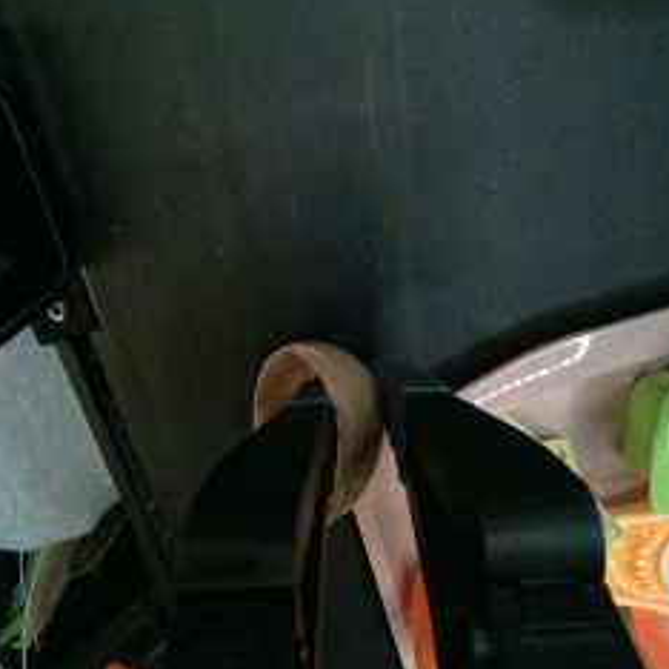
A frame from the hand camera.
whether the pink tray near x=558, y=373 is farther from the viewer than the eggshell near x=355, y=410 Yep.
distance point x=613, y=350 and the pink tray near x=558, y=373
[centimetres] About 2.0 cm.
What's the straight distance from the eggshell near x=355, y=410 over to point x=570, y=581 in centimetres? About 7.1 cm.
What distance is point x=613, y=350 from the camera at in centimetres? About 16.2 cm.
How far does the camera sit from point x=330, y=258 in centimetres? About 15.5 cm.
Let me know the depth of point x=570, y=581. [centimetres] About 7.1 cm.
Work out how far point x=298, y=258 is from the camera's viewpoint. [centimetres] About 15.5 cm.
